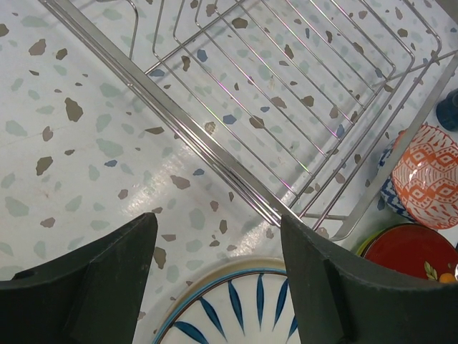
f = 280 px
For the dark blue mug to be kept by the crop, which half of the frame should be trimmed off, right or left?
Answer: Left
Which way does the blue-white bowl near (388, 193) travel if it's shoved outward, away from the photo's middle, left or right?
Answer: Right
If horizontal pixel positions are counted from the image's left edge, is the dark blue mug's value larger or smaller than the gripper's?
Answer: Larger
